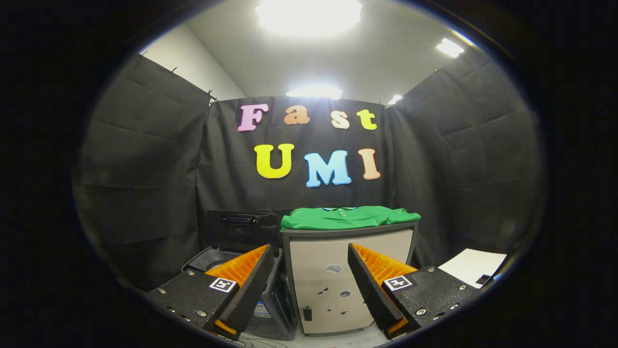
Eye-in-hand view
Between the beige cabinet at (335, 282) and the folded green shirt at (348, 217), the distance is 9.7 inches.
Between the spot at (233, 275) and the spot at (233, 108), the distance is 61.5 inches.
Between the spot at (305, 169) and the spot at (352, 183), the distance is 15.2 inches.
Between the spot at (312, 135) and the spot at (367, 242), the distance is 44.0 inches.
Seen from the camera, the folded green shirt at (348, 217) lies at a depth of 19.7 inches.
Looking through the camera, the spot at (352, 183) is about 47.9 inches away.
